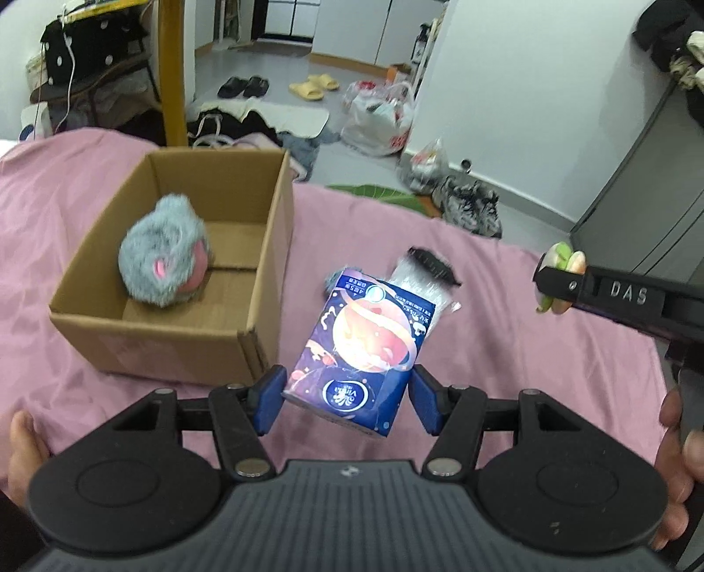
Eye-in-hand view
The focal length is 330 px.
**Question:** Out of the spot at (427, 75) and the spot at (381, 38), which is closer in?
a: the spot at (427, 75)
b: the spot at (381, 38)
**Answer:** a

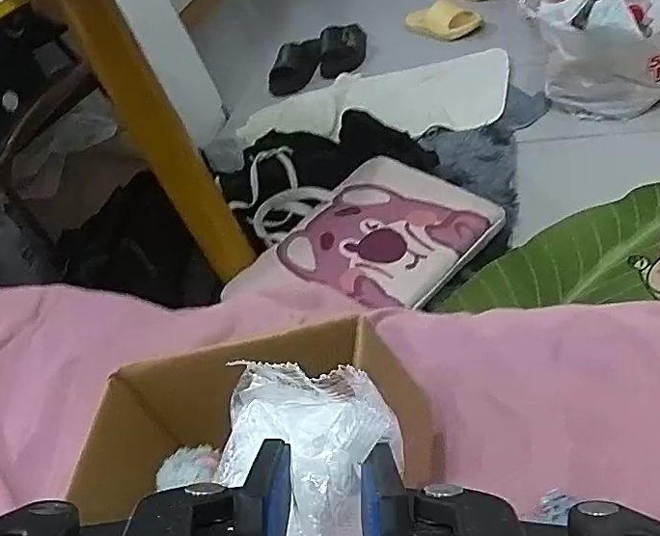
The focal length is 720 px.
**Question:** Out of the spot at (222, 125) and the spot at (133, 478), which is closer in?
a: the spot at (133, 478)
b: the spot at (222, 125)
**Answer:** a

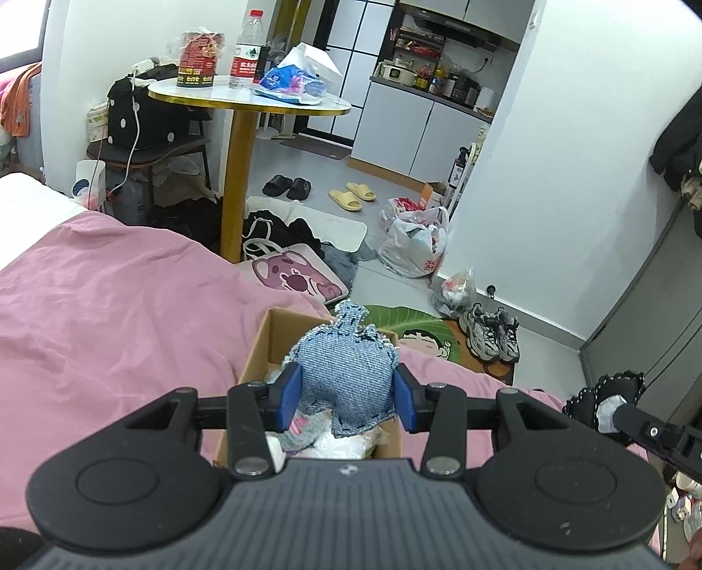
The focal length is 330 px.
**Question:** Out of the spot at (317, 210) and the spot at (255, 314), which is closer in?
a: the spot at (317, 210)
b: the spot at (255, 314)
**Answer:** b

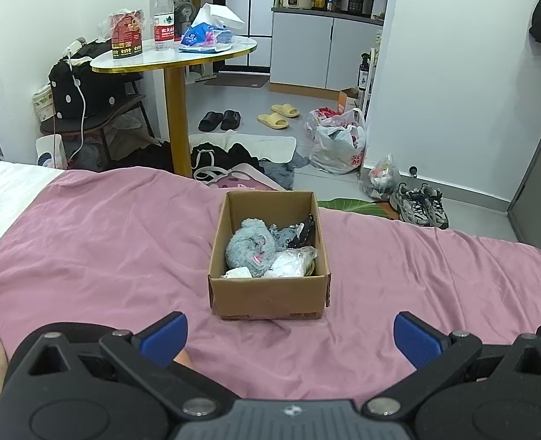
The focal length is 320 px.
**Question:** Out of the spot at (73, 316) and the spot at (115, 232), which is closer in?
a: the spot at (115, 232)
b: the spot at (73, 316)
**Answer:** b

